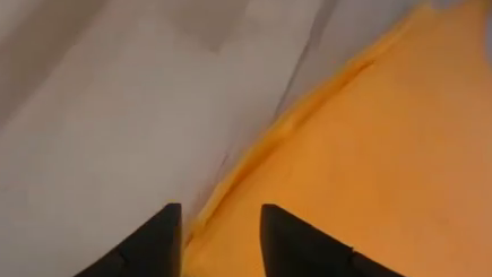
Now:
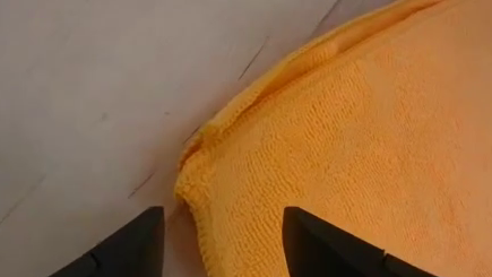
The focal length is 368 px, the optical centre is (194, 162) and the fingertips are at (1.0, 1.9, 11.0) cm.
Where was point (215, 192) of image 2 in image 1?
[215, 267]
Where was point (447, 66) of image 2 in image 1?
[404, 102]
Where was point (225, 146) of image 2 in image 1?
[213, 231]
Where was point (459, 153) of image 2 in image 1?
[440, 172]
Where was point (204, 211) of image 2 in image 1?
out of view
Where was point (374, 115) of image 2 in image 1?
[343, 165]
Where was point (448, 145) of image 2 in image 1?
[423, 171]
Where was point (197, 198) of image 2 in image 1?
[199, 275]
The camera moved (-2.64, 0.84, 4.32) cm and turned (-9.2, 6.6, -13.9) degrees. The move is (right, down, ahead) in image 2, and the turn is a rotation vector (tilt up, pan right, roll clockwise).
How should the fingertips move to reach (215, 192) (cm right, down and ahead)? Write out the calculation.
Match in image 1: (215, 267)
Lens distortion: small
With the camera's turn undone = (215, 267) rotated by (9.2, -6.6, 13.9) degrees = (155, 203)
Shift in x = 155 − 215 = -60 px
Pixels from centre = 155 − 194 = -39 px
Depth = (focal length × move right − pixels from centre × move ahead) / shift = (368 × (-2.64) − (-39) × 4.32) / (-60) = (-971.52 − (-168.48)) / (-60) = -803.04 / (-60) = 13.4 cm
Right of the camera = (x − centre x) × depth / focal length = (215 − 194) × 13.4 / 368 = 0.8 cm
Down from the camera = (y − centre y) × depth / focal length = (192 − 162) × 13.4 / 368 = 1.1 cm
Offset = (right, down, depth) − fingertips = (0.8, 1.1, 13.4) − (1.0, 1.9, 11.0) = (-0.2, -0.8, 2.4) cm
If I closed now, would that point be between the fingertips? no
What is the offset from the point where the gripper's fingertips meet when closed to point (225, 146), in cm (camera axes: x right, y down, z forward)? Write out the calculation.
Match in image 1: (213, 231)
Lens distortion: small
With the camera's turn undone = (213, 231) rotated by (9.2, -6.6, 13.9) degrees = (161, 169)
Shift in x = 161 − 225 = -64 px
Pixels from centre = 161 − 194 = -33 px
Depth = (focal length × move right − pixels from centre × move ahead) / shift = (368 × (-2.64) − (-33) × 4.32) / (-64) = (-971.52 − (-142.56)) / (-64) = -828.96 / (-64) = 13.0 cm
Right of the camera = (x − centre x) × depth / focal length = (225 − 194) × 13.0 / 368 = 1.1 cm
Down from the camera = (y − centre y) × depth / focal length = (146 − 162) × 13.0 / 368 = -0.6 cm
Offset = (right, down, depth) − fingertips = (1.1, -0.6, 13.0) − (1.0, 1.9, 11.0) = (0.1, -2.5, 2.0) cm
If I closed now, would that point be between the fingertips? no
